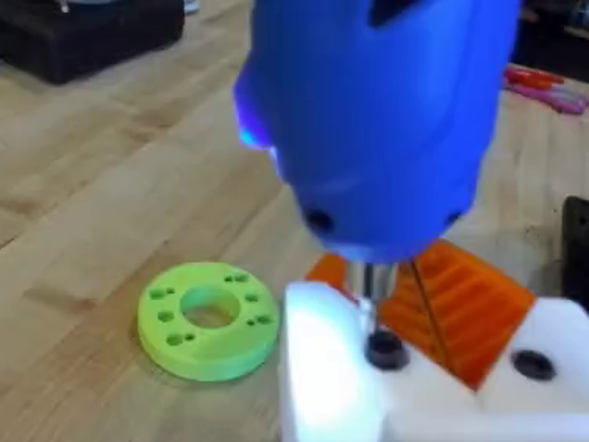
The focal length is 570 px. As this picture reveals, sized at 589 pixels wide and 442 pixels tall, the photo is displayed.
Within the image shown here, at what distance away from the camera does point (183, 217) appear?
0.454 meters

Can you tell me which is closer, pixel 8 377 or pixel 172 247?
pixel 8 377

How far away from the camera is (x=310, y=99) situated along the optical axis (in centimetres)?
8.8

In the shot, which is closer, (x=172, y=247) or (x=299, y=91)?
(x=299, y=91)

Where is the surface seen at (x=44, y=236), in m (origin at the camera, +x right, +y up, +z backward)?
(-0.184, -0.012, -0.409)

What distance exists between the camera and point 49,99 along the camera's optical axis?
0.572 metres

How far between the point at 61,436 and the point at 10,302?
0.106m

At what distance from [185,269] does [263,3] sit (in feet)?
1.011

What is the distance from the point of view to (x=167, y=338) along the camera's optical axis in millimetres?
333

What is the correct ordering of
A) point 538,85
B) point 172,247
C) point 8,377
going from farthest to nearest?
point 538,85 > point 172,247 > point 8,377

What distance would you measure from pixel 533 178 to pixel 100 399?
484 mm

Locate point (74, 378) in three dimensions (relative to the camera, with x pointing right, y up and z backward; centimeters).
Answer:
(-12.6, -9.0, -32.0)

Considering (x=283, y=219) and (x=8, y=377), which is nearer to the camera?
(x=8, y=377)

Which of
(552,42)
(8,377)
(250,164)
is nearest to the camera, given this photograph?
(8,377)

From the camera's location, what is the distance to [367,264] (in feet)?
0.383

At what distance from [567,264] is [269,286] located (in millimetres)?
244

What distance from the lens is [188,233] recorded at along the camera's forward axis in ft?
1.447

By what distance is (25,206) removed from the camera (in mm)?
431

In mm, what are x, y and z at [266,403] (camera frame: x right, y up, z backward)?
(-17, -106, -330)

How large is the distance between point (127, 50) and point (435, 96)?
0.650m

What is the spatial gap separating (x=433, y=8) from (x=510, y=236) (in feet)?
1.540

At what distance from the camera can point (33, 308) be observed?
354 millimetres

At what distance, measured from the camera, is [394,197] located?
94 millimetres
